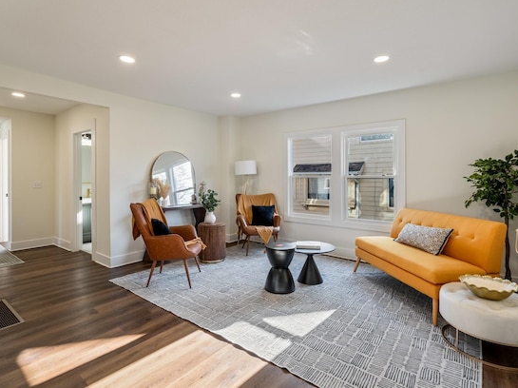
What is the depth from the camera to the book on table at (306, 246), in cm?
352.3
